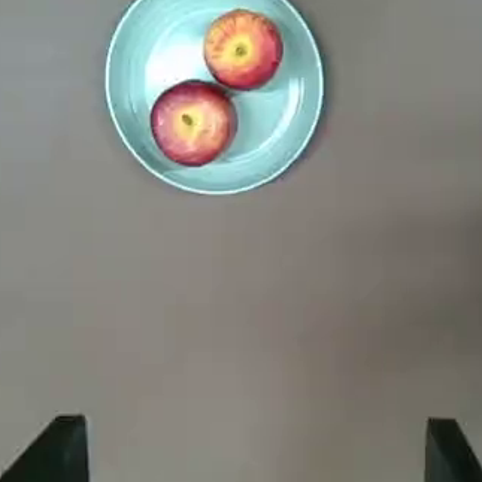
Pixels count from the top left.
Gust hitting the green plate at (157, 41) on its outward-facing side: would it move left or right in the photo?
Answer: right
If the apple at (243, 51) and the green plate at (157, 41) were each laid flat in a case, which would need the longer case, the green plate at (157, 41) or the apple?
Answer: the green plate
Turning the picture 90 degrees anticlockwise into portrait, which half would hold the green plate at (157, 41), the bottom or top?
Answer: bottom
